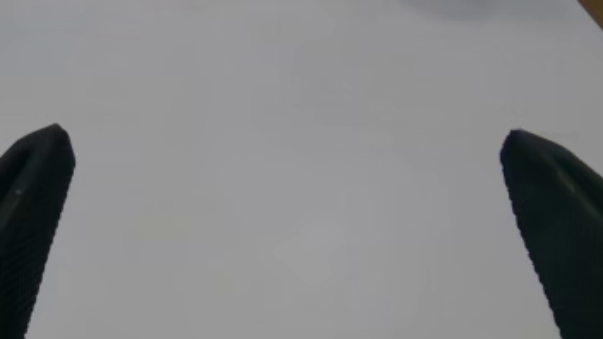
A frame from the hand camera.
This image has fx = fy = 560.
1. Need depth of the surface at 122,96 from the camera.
35.0 centimeters.
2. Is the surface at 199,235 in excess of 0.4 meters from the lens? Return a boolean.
False
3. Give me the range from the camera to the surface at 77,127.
32.3 centimeters.
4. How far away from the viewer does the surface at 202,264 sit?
26.6 centimeters.
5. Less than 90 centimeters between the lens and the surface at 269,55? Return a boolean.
True
